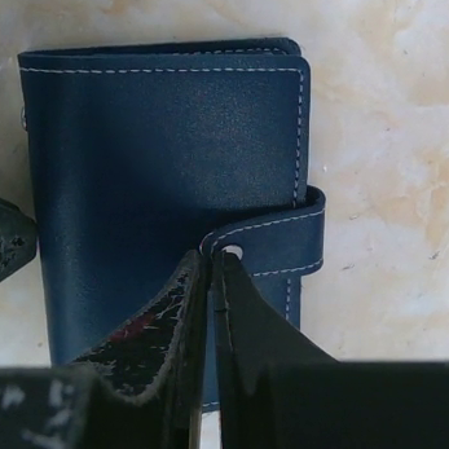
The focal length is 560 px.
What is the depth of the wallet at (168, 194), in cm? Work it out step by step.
Physical size ≈ 7.3 cm
Opposite edges: (34, 209), (307, 179)
Apparent size = sqrt((307 - 34)^2 + (209 - 179)^2) = 275 px
Distance = focal length * physical size / apparent size = 560 * 7.3 / 275 = 14.9 cm
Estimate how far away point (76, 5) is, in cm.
14.3
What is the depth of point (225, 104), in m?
0.143
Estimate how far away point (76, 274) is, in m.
0.146
